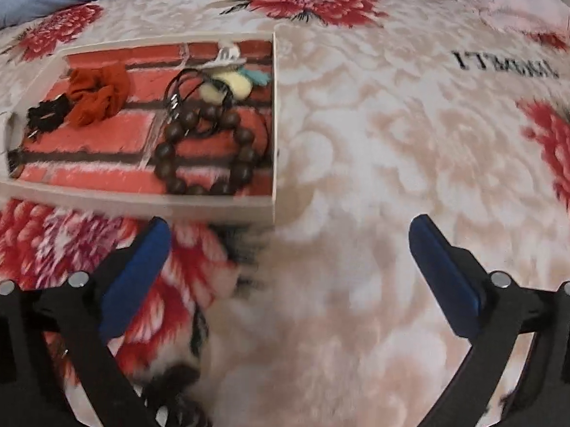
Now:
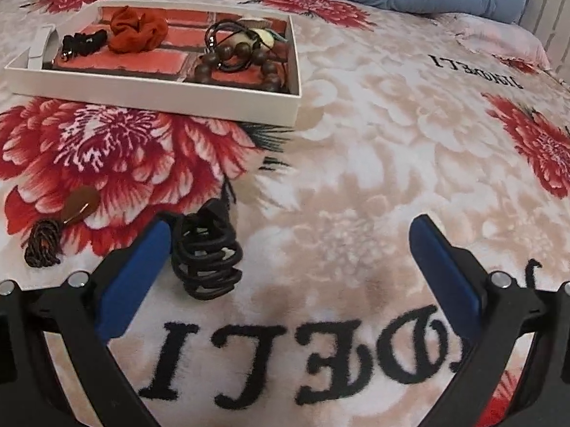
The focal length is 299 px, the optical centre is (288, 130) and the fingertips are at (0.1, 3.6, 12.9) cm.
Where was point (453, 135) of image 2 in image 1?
[480, 197]
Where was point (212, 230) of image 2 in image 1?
[172, 409]
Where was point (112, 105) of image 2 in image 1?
[77, 209]
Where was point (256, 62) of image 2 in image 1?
[228, 127]
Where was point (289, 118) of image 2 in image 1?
[266, 217]
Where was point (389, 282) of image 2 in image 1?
out of view
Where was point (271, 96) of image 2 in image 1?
[236, 206]
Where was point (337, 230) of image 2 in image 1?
[317, 366]
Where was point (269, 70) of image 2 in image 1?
[243, 140]
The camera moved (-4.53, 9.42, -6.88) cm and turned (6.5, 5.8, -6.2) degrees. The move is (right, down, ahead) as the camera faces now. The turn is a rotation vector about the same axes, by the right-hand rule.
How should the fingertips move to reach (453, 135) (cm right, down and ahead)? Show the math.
In image 1: (480, 197)
Lens distortion: too large to triangulate
Estimated depth ≈ 29.8 cm
Right of the camera ≈ 18.5 cm
Down from the camera ≈ 0.5 cm
Offset = (right, down, depth) − fingertips = (18.5, 0.5, 29.8) − (0.1, 3.6, 12.9) = (18.4, -3.1, 16.9) cm
Would the fingertips close on that exact spot? no
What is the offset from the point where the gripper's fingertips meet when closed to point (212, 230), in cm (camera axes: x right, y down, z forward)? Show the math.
In image 1: (172, 409)
Lens distortion: too large to triangulate
Estimated depth ≈ 13.6 cm
Right of the camera ≈ -3.7 cm
Down from the camera ≈ 4.9 cm
Offset = (right, down, depth) − fingertips = (-3.7, 4.9, 13.6) − (0.1, 3.6, 12.9) = (-3.8, 1.3, 0.7) cm
Would the fingertips close on that exact spot? maybe
